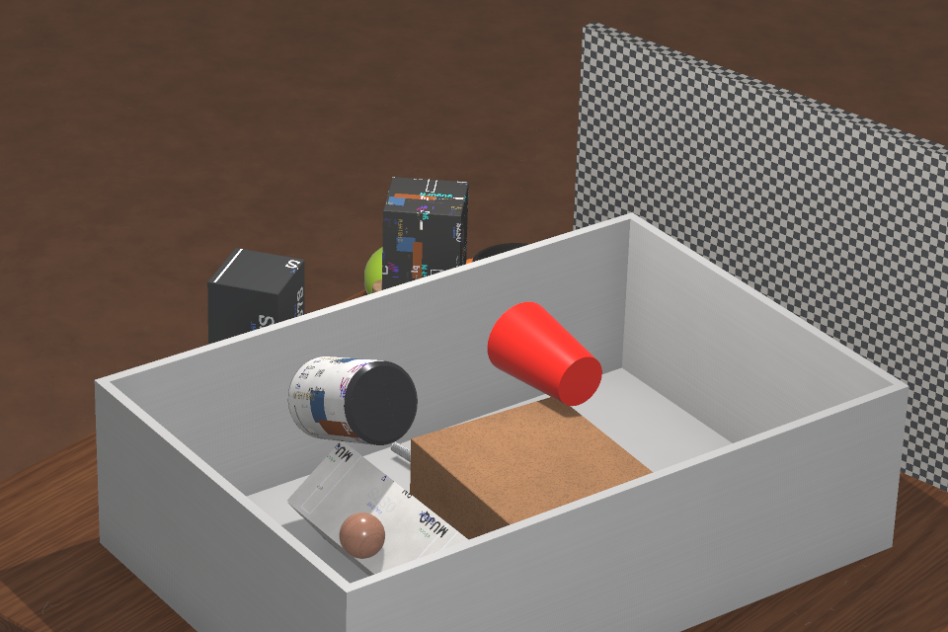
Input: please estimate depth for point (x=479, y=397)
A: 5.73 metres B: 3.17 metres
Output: B
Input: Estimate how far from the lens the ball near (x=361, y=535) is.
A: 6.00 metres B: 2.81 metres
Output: B
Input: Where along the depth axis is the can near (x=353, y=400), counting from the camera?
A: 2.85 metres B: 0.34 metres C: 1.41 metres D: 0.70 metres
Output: A
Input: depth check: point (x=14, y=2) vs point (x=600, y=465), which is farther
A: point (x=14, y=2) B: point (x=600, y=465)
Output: A
